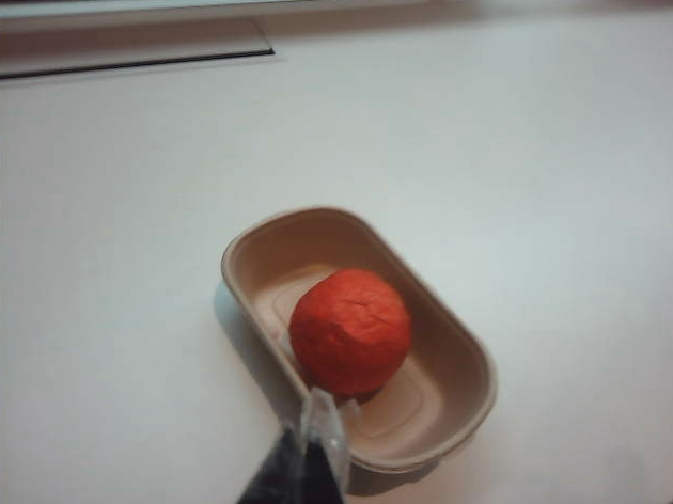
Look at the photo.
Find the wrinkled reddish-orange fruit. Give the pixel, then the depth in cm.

(351, 331), 27 cm

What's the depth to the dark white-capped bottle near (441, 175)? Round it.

not in view

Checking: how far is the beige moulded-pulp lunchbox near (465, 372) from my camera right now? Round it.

roughly 30 cm

